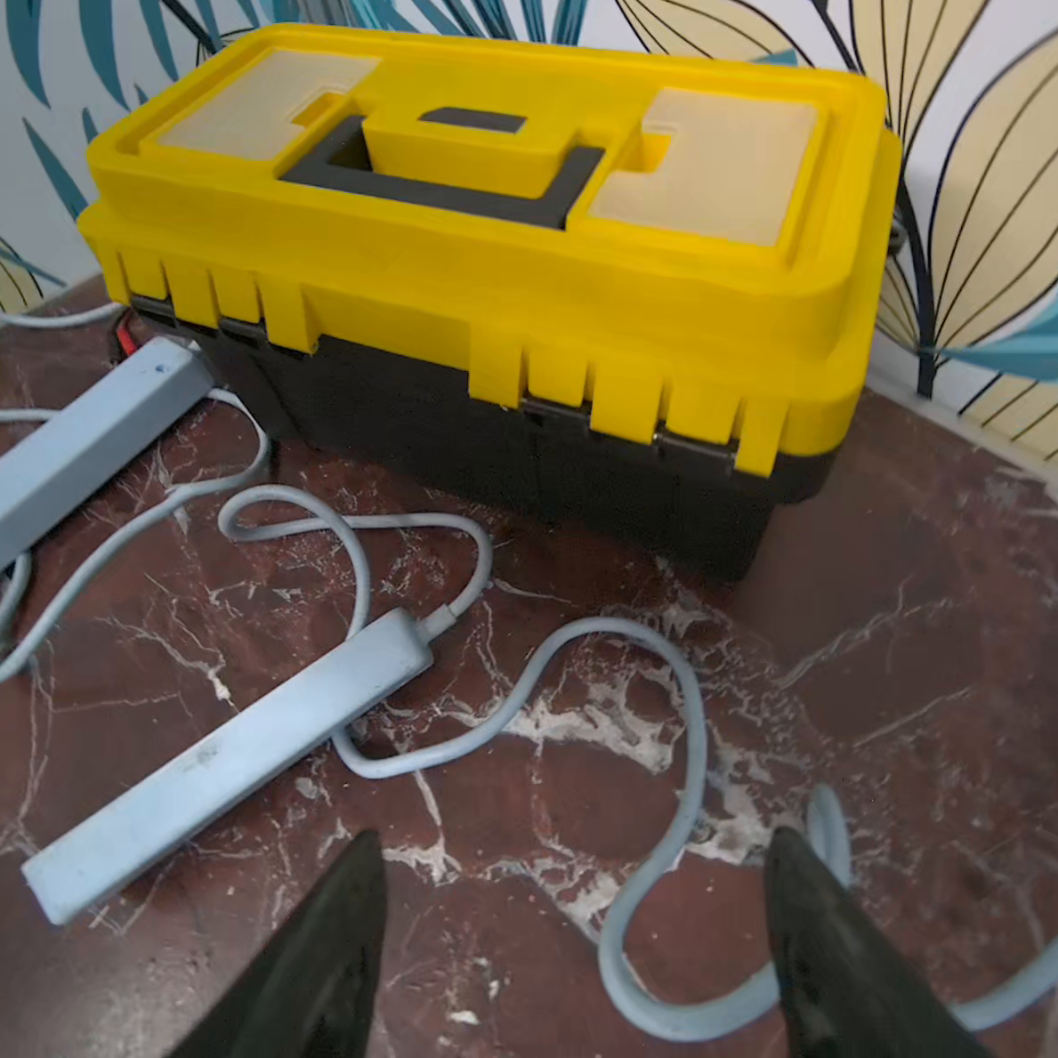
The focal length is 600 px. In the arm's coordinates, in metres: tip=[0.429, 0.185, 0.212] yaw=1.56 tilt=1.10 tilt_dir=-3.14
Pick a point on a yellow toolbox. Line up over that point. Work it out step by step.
Yellow toolbox: at (517, 270)
Where the gripper would land: (582, 938)
Gap right in the image ≈ -0.022 m
Gap up in the image ≈ 0.177 m
Image right, in the arm's axes = (cos(yaw), sin(yaw)) = (cos(1.56), sin(1.56)) = (0.011, 1.000)
Image up, in the arm's axes = (-sin(yaw), cos(yaw)) = (-1.000, 0.011)
Move = gap right · image right + gap up · image up = -0.022 · (0.011, 1.000) + 0.177 · (-1.000, 0.011) = (-0.177, -0.020) m
New position = tip + move = (0.429, 0.185) + (-0.177, -0.020) = (0.252, 0.165) m
Distance to move = √((-0.177)² + (-0.020)²) = 0.178 m
Lined up already (within 0.02 m)? 0.178 ≥ 0.02, so no
